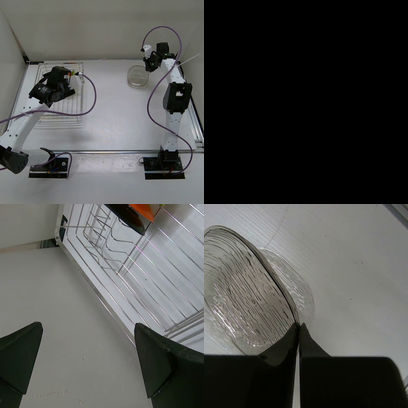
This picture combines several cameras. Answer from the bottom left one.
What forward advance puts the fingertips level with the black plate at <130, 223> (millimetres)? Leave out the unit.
201

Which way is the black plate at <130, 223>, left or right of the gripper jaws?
right

